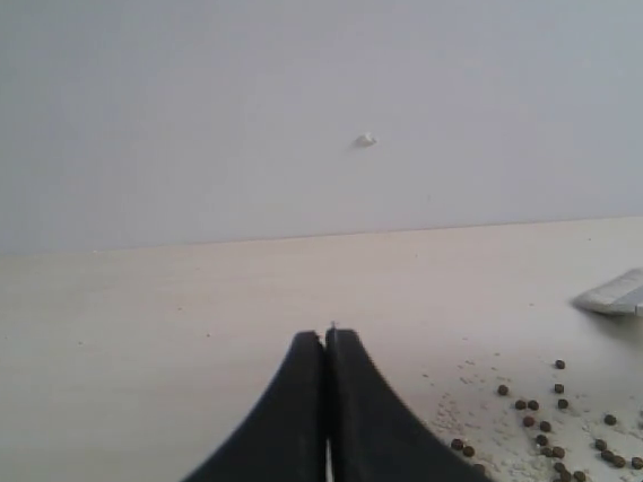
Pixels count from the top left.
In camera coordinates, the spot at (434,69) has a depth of 64 centimeters.
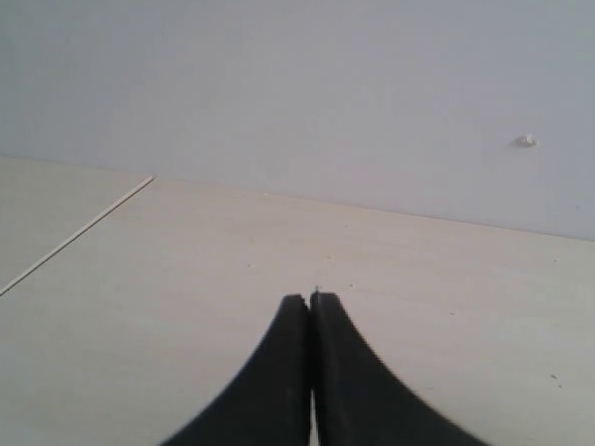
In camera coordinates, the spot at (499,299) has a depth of 54 centimeters.
